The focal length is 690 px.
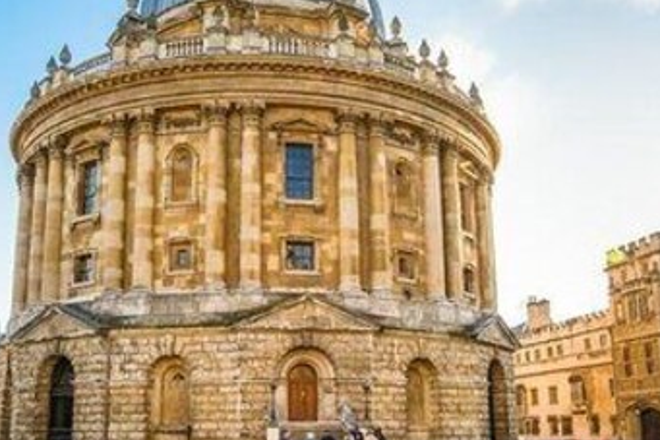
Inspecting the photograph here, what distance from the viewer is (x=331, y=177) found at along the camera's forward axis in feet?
95.2

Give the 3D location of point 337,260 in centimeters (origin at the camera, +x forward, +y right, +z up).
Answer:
(2773, 29, -171)

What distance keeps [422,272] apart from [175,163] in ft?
37.7

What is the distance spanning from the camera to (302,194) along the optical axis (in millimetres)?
29005

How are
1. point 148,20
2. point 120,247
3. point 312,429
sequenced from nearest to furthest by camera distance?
point 312,429 < point 120,247 < point 148,20

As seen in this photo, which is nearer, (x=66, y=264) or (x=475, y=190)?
(x=66, y=264)

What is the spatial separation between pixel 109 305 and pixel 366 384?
10430 mm

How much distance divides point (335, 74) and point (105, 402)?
15919mm

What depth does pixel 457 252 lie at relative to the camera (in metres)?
31.6

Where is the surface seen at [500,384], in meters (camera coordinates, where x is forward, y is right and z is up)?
(30.69, 7.66, -7.48)

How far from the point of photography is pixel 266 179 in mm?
28321

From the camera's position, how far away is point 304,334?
25214 mm

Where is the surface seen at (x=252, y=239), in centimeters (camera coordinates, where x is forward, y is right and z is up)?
(2712, -306, -84)

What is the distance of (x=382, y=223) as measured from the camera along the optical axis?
28.6 metres

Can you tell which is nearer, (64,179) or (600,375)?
(64,179)

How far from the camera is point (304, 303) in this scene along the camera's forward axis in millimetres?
25403

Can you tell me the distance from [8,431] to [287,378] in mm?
13002

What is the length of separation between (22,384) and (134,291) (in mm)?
6363

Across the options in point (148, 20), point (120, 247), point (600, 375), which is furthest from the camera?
point (600, 375)

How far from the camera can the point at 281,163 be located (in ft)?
94.4

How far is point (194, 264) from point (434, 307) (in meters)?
9.94

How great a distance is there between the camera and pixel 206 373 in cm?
2479

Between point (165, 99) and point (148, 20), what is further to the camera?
point (148, 20)
